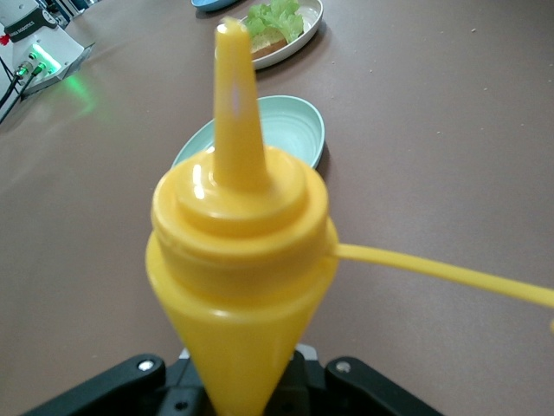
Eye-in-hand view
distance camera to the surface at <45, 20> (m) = 0.936
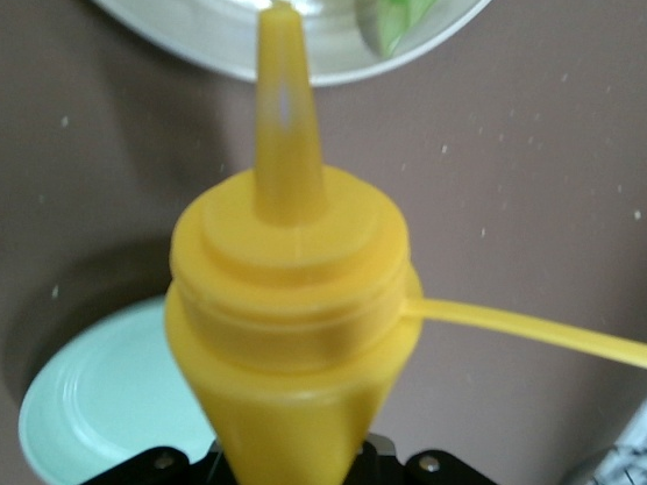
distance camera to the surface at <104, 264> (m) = 0.230
